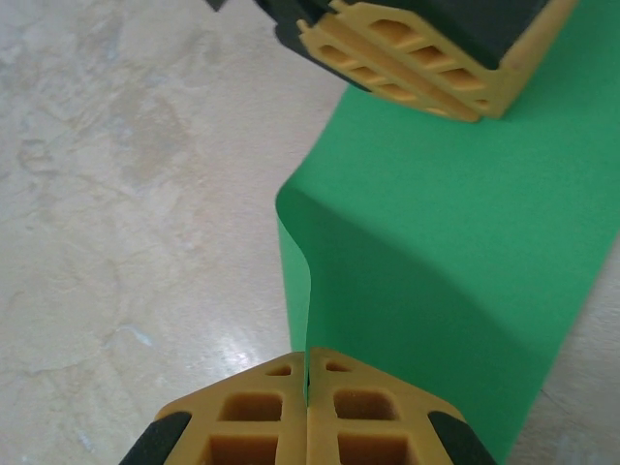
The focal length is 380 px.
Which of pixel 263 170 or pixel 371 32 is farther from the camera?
pixel 263 170

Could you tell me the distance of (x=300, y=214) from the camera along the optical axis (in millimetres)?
142

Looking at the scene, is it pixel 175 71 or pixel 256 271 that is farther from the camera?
pixel 175 71

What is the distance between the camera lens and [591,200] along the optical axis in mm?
104

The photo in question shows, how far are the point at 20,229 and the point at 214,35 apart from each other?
0.503 ft

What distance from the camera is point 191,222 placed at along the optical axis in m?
0.163

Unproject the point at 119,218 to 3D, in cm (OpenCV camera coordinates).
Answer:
(-9.1, -0.6, 18.3)

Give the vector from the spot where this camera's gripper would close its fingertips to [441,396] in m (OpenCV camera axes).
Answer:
(0.037, 0.013, 0.013)

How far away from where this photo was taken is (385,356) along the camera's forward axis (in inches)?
4.58

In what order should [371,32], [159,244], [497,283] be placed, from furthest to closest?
1. [159,244]
2. [497,283]
3. [371,32]

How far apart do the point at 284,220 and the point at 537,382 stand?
0.093m

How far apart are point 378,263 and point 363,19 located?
0.072m

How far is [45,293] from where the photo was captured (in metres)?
0.190

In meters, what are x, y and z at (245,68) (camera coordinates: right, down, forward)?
(-0.029, -0.075, 0.176)

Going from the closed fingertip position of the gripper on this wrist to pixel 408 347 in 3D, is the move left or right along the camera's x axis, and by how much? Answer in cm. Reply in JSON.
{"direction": "right", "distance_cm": 3.0}

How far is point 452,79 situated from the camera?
0.322 ft

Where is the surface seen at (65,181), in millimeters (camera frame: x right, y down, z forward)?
(-134, -27, 210)

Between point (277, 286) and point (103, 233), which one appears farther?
point (103, 233)

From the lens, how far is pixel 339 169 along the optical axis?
141mm

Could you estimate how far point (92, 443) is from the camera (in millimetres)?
152

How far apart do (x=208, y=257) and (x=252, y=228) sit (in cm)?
2.2

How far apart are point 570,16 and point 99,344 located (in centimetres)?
21.2

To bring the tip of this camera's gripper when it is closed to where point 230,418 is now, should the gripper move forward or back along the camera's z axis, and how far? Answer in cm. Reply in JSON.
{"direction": "back", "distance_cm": 2.4}

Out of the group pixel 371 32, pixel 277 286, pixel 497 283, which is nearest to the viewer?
pixel 371 32

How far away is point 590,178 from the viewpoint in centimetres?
10.5

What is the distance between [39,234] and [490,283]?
222mm

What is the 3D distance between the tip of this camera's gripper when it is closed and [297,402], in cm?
2.7
